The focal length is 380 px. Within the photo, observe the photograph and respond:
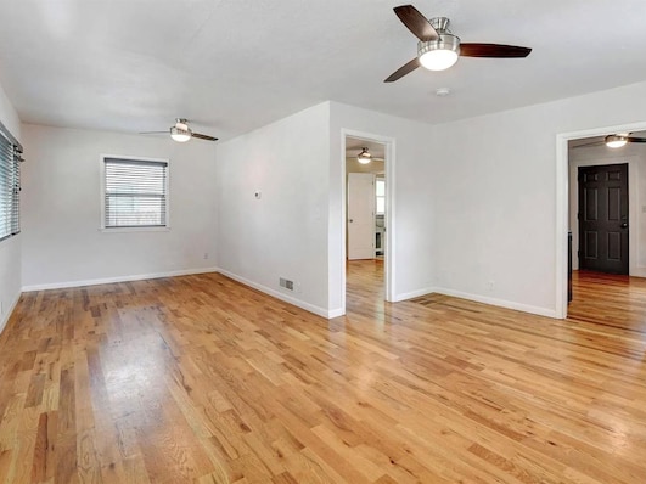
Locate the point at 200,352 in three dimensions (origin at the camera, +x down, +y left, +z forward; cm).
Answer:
(95, 105, 336)

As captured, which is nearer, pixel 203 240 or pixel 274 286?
pixel 274 286

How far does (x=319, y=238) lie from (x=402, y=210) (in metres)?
1.32

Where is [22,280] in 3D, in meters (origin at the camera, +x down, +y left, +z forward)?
(0.57, 4.42, 5.92)

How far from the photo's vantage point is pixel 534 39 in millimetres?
2605

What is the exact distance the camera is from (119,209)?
21.9 feet

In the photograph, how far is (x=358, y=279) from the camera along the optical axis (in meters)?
6.84

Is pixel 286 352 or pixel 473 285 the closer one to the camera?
pixel 286 352

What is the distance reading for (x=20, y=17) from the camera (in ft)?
8.60

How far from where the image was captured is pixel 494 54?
2.36 metres

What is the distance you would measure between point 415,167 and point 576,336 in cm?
284

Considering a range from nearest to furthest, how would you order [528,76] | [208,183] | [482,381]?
[482,381], [528,76], [208,183]

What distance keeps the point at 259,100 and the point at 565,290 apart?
4.05m

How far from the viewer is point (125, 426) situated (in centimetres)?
224

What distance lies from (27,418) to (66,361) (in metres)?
0.95

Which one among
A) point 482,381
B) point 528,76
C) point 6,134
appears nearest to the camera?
point 482,381

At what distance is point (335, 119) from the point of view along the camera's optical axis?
425 centimetres

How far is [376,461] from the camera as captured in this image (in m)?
1.84

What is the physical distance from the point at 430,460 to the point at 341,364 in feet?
4.14

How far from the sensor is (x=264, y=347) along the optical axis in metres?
3.45

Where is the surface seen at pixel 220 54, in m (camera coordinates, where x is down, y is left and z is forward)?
(-1.49, 0.80, 3.07)

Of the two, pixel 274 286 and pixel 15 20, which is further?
pixel 274 286

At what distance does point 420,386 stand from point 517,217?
286 centimetres
